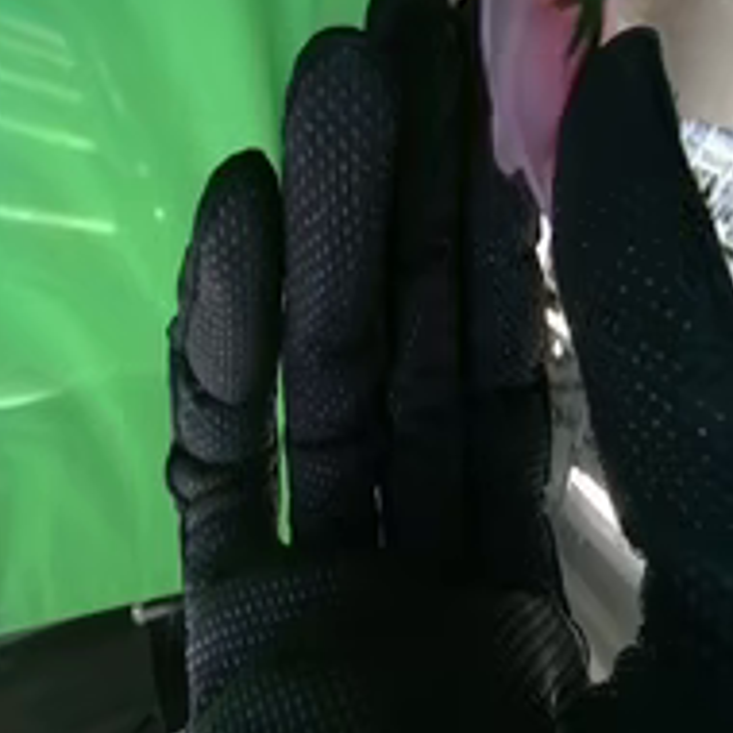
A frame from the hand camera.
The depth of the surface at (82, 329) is 105.6 cm.
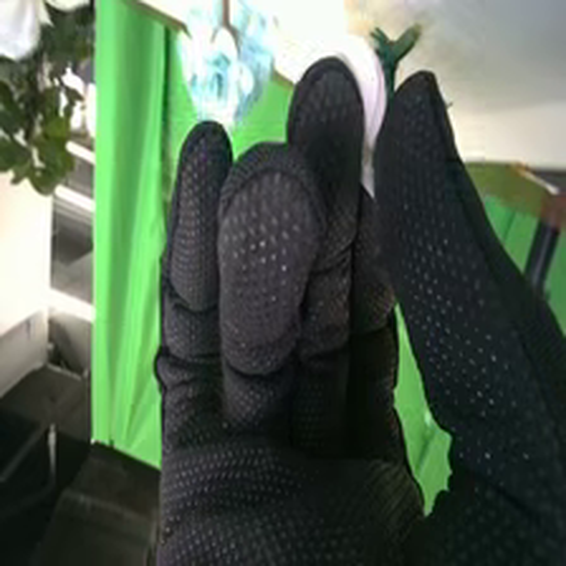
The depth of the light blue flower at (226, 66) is 12.7 cm.
